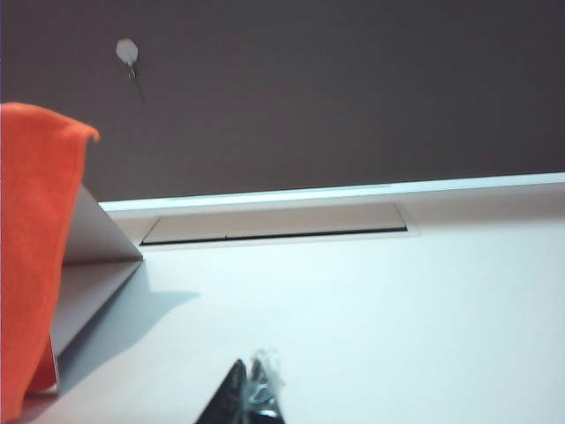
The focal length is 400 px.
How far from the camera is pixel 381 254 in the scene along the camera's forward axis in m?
0.491

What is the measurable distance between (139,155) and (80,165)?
0.336 m

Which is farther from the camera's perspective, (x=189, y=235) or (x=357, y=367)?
(x=189, y=235)

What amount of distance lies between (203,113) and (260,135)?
92mm

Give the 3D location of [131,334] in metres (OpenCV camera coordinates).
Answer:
(-0.152, 0.120, 0.393)

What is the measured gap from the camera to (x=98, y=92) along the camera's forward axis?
0.599m

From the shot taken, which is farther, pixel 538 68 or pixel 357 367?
pixel 538 68

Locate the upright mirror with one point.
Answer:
(89, 266)

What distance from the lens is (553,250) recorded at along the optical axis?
47.1 cm

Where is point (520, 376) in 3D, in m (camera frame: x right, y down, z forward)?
(0.179, 0.128, 0.309)

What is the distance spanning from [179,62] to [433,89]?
0.367 m

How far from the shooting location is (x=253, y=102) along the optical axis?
1.953 feet

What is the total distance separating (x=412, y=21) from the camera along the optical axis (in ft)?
1.785

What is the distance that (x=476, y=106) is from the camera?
58.9cm

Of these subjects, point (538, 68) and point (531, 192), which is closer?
point (538, 68)

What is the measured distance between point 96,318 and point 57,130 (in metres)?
0.209

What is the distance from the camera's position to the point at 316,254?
0.503 m

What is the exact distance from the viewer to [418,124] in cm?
60.2
